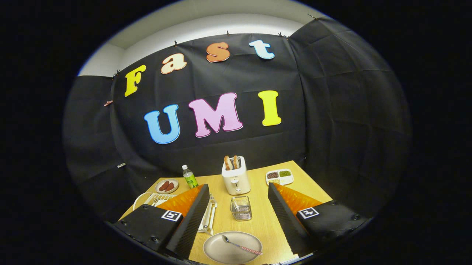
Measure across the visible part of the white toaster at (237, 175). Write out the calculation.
Real span ≈ 11.3 cm
Edges: (223, 178), (247, 173)
Span in pixels = sqrt((247 - 223)^2 + (178 - 173)^2) = 25 px
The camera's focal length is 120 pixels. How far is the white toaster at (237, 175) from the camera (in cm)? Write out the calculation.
Distance from the camera = focal length * real span / span in pixels = 120 * 11.3 / 25 = 54.2 cm
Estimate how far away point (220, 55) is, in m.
0.750
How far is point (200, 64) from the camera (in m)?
0.735
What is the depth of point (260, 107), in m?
0.849
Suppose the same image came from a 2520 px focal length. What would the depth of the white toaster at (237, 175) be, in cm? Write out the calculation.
Distance from the camera = focal length * real span / span in pixels = 2520 * 11.3 / 25 = 1139.0 cm
